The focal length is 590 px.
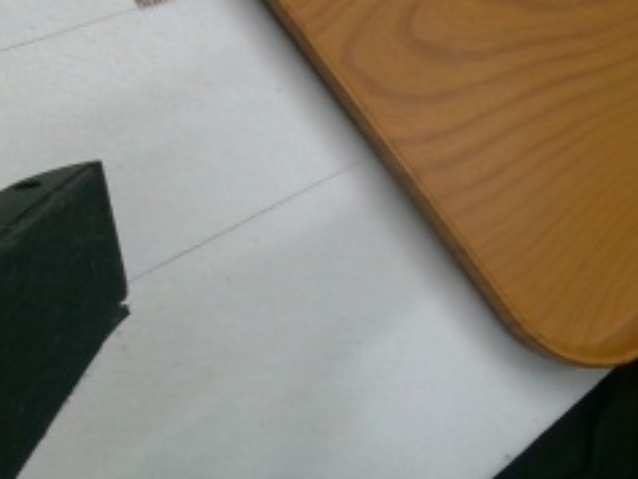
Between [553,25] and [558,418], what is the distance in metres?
0.165

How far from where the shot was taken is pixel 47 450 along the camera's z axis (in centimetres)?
15.4

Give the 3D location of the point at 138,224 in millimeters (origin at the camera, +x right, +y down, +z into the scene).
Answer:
(-54, -4, 183)

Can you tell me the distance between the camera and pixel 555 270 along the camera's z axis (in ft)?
0.643

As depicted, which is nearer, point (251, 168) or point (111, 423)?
point (111, 423)

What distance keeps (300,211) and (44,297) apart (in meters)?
0.124

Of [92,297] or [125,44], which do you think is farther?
[125,44]

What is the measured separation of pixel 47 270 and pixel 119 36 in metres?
0.160

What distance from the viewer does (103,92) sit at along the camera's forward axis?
0.199 metres

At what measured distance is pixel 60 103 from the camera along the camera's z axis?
195 mm

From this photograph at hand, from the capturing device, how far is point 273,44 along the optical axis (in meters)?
0.221

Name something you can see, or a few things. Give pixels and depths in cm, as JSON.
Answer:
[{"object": "white desk", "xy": [243, 361], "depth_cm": 17.1}]

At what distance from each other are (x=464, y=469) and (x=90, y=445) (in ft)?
0.338

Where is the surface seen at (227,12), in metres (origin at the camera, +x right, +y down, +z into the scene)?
(-0.034, -0.086, 0.223)

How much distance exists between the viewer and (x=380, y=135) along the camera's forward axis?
0.202 m

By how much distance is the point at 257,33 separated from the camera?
0.222 m

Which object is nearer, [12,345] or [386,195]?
[12,345]

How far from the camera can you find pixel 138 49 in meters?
0.209
